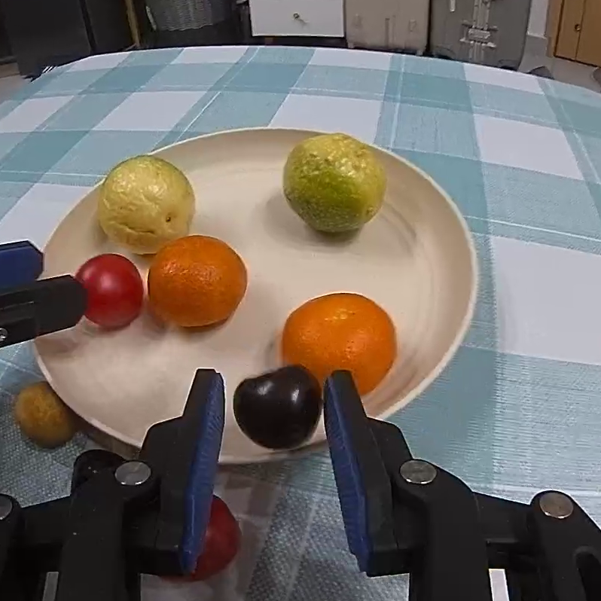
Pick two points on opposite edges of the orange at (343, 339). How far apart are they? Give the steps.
Physical size ≈ 4.1 cm
Opposite edges: (284, 322), (397, 355)
Size in pixels = sqrt((397 - 284)^2 + (355 - 322)^2) = 118 px
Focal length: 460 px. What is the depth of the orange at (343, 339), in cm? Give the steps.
Distance from the camera = focal length * physical size / size in pixels = 460 * 4.1 / 118 = 16.0 cm
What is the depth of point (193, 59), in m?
0.461
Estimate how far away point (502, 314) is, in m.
0.193
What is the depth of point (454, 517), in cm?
6.4
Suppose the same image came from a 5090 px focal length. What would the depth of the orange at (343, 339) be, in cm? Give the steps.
Distance from the camera = focal length * physical size / size in pixels = 5090 * 4.1 / 118 = 176.9 cm
